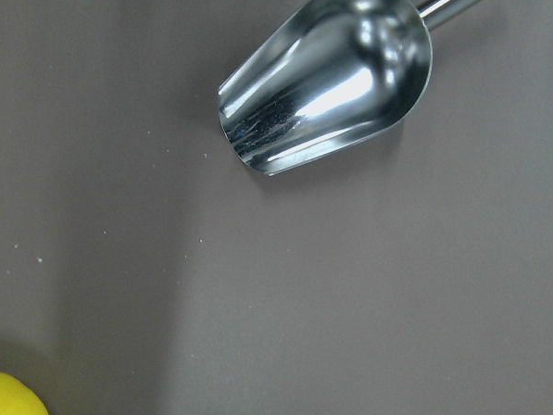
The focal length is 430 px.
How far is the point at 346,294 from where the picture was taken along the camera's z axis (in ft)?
1.07

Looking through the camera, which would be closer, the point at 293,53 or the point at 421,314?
the point at 293,53

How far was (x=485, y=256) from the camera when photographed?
32.6 cm

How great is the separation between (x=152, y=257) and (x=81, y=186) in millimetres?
73

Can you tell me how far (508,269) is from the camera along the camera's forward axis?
327 mm

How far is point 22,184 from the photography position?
12.36 inches

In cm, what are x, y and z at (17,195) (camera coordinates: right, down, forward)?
(-18.9, -0.8, 31.4)

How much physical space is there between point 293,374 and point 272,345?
1.11 inches

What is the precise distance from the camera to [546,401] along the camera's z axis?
13.14 inches

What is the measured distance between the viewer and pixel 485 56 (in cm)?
31.9

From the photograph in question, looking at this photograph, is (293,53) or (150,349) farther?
(150,349)

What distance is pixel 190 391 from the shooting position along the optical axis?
325 millimetres

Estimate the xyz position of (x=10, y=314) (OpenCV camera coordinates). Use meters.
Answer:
(-0.197, 0.080, 0.319)

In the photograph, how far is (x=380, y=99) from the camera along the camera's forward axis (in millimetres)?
291

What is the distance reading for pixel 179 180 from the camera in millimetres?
317

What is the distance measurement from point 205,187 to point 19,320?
17.0 cm

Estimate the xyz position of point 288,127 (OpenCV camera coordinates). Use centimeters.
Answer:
(0.8, -5.6, 29.9)

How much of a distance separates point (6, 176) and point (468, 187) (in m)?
0.34

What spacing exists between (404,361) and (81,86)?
31.7 cm

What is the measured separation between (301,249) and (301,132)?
87mm

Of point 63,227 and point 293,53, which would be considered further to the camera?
point 63,227
